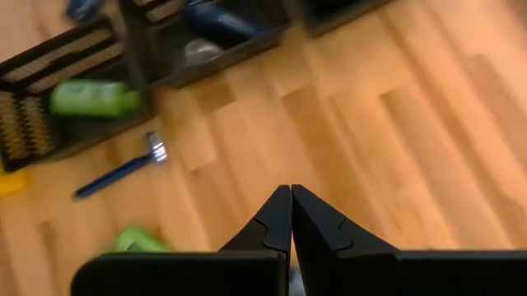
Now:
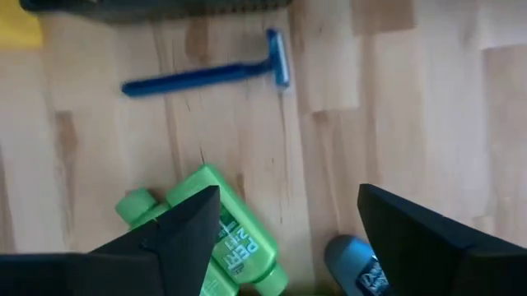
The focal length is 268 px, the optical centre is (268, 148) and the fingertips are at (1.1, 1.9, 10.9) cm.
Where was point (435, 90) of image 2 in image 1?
[261, 131]
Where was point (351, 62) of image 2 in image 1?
[204, 132]
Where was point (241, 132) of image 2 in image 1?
[152, 200]
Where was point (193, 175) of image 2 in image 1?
[121, 238]
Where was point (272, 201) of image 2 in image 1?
[183, 237]
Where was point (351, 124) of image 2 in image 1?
[215, 170]
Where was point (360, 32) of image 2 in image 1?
[205, 113]
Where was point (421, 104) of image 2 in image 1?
[255, 143]
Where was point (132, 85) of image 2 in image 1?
[80, 190]
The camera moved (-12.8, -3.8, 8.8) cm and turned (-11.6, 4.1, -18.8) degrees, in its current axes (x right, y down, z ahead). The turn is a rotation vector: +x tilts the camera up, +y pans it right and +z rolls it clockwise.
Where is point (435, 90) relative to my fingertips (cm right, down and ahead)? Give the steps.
In image 1: (261, 131)
Lens distortion: small
Without the rotation = (261, 131) rotated by (11.6, -4.1, 18.8) degrees = (257, 71)
Disparity in x = 257 - 435 = -178 px
Pixels from centre = 257 - 268 = -11 px
Depth = (focal length * move right - pixels from centre * move ahead) / disparity = (268 * (-12.8) - (-11) * 8.8) / (-178) = (-3430.4 - (-96.8)) / (-178) = -3333.6 / (-178) = 18.7 cm
Right of the camera = (x - centre x) * depth / focal length = (435 - 268) * 18.7 / 268 = 11.7 cm
Down from the camera = (y - centre y) * depth / focal length = (90 - 148) * 18.7 / 268 = -4.0 cm
Offset = (right, down, depth) - fingertips = (11.7, -4.0, 18.7) - (1.1, 1.9, 10.9) = (10.6, -5.9, 7.8) cm
Is that point where the fingertips would close? no
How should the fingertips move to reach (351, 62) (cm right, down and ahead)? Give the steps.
In image 1: (204, 132)
Lens distortion: small
Without the rotation = (204, 132) rotated by (11.6, -4.1, 18.8) degrees = (199, 52)
Disparity in x = 199 - 351 = -152 px
Pixels from centre = 199 - 268 = -69 px
Depth = (focal length * move right - pixels from centre * move ahead) / disparity = (268 * (-12.8) - (-69) * 8.8) / (-152) = (-3430.4 - (-607.2)) / (-152) = -2823.2 / (-152) = 18.6 cm
Right of the camera = (x - centre x) * depth / focal length = (351 - 268) * 18.6 / 268 = 5.8 cm
Down from the camera = (y - centre y) * depth / focal length = (62 - 148) * 18.6 / 268 = -6.0 cm
Offset = (right, down, depth) - fingertips = (5.8, -6.0, 18.6) - (1.1, 1.9, 10.9) = (4.7, -7.9, 7.7) cm
Is that point where the fingertips would close? no
